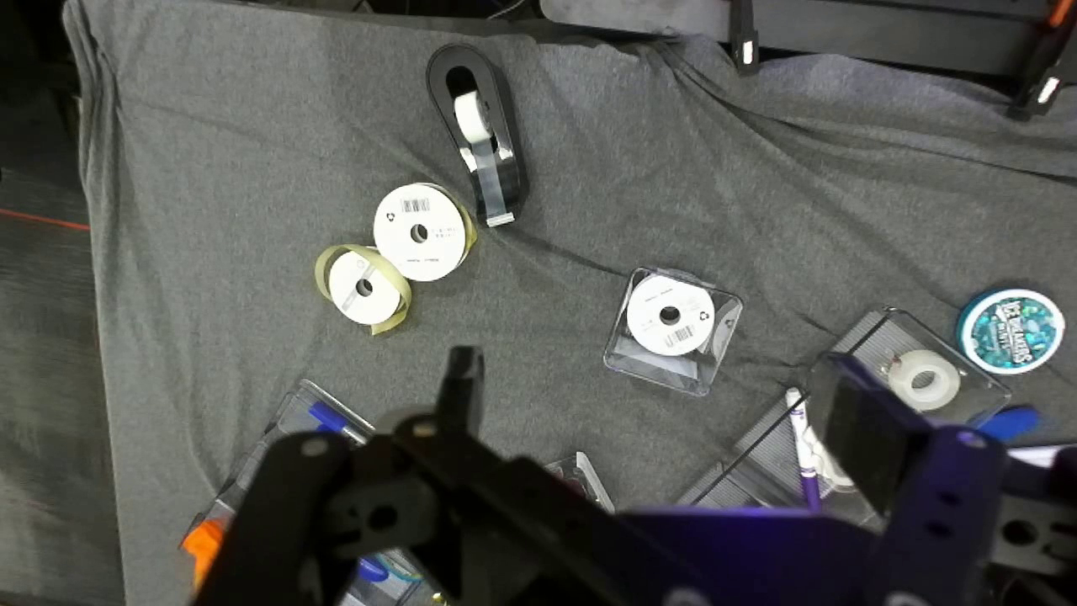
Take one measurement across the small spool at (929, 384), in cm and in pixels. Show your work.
True span ≈ 6.5 cm
Endpoints: (897, 360), (950, 400)
Span in the image = √((950 − 897)² + (400 − 360)²) = 66 px
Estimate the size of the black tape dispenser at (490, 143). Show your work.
True span ≈ 15.7 cm
Endpoints: (451, 44), (518, 215)
Span in the image = √((518 − 451)² + (215 − 44)²) = 184 px
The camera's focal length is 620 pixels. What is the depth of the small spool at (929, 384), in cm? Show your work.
Distance from the camera = focal length × true span ÷ span in the image = 620 × 6.5 ÷ 66 = 61.1 cm
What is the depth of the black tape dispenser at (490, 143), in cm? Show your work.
Distance from the camera = focal length × true span ÷ span in the image = 620 × 15.7 ÷ 184 = 52.9 cm
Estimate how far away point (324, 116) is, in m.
0.65
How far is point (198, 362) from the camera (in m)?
0.79
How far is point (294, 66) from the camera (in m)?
0.64
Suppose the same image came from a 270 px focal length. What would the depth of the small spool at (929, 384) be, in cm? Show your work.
Distance from the camera = focal length × true span ÷ span in the image = 270 × 6.5 ÷ 66 = 26.6 cm
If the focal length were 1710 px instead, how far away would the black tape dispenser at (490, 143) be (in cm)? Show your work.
Distance from the camera = focal length × true span ÷ span in the image = 1710 × 15.7 ÷ 184 = 145.9 cm
